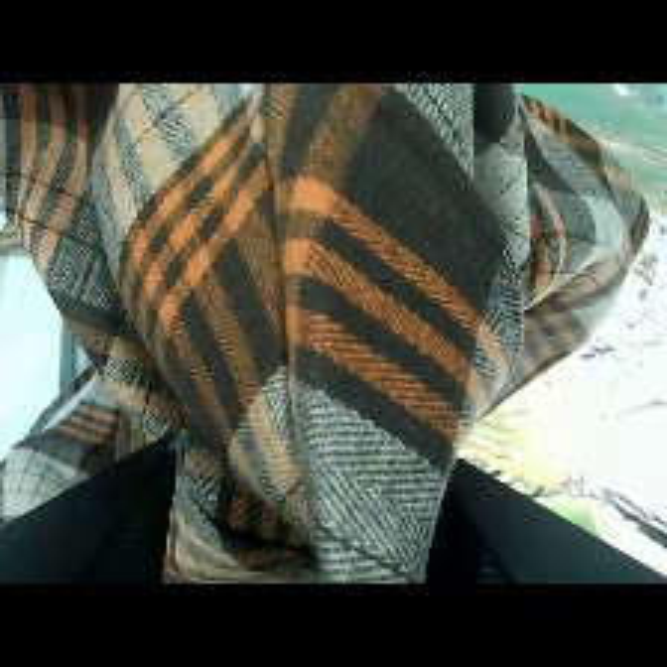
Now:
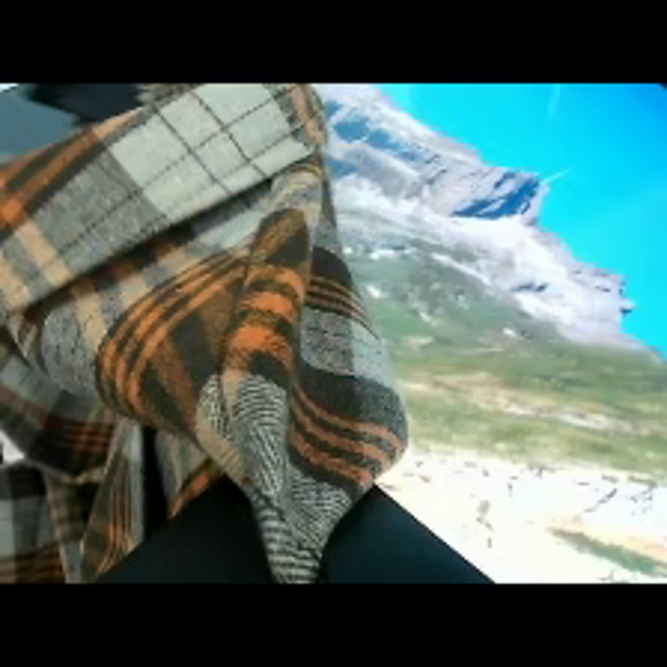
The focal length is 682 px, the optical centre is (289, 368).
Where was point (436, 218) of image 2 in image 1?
out of view
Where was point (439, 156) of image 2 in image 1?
out of view
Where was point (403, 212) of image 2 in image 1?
out of view
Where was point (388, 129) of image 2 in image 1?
out of view
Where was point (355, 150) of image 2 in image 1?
out of view
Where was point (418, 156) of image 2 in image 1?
out of view
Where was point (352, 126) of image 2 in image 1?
out of view
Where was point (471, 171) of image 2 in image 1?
out of view
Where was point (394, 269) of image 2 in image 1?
out of view
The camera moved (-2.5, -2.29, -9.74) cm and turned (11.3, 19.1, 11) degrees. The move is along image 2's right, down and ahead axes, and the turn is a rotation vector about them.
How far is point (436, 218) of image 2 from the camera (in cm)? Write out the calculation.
In image 1: out of view, so can't triangulate
Depth by eye ≈ 64.2 cm
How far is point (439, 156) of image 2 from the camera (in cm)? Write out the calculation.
In image 1: out of view, so can't triangulate
Depth by eye ≈ 70.0 cm
